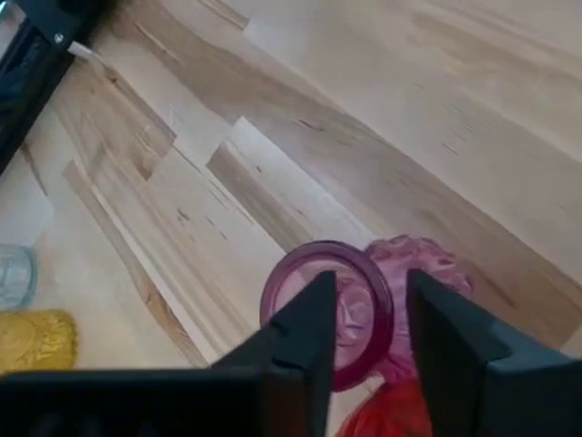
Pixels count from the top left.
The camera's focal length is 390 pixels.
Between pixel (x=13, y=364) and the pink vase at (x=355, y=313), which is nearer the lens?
The pink vase at (x=355, y=313).
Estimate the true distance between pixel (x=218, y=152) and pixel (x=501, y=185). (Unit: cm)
About 18.5 centimeters.
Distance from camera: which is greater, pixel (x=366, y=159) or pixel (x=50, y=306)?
Pixel (x=50, y=306).
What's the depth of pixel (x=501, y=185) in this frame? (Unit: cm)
About 18.1 centimeters.
